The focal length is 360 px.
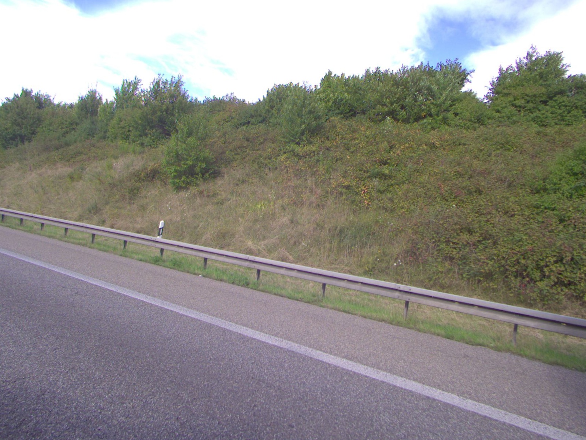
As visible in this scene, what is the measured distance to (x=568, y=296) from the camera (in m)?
9.53

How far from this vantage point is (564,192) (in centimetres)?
1179

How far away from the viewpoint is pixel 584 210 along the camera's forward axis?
10.7 meters

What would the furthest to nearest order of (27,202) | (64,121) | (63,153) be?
(64,121), (63,153), (27,202)

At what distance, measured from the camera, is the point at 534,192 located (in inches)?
501

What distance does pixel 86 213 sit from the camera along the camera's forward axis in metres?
20.6

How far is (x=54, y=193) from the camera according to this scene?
25061mm

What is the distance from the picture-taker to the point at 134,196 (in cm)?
2166

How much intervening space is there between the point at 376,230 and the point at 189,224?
8.64m

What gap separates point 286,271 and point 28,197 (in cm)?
2521

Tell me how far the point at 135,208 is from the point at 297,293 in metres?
14.3

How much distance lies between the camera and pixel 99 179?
82.9 feet

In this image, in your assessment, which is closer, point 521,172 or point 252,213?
point 521,172

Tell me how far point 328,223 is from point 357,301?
5.66 metres

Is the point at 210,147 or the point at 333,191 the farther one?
the point at 210,147

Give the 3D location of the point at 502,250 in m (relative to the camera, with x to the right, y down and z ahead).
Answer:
(5.81, 0.82, 10.25)

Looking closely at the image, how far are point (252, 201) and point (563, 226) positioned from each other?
1256cm

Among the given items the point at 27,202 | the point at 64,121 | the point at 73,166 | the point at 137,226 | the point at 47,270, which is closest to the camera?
the point at 47,270

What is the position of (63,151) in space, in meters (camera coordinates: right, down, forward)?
(-22.58, -6.50, 34.88)

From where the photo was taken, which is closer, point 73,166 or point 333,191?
point 333,191

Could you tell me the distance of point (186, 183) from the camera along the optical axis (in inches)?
865

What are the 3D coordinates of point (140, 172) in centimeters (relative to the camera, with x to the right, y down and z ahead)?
(-1034, -306, 2421)

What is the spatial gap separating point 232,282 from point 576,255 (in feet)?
28.2
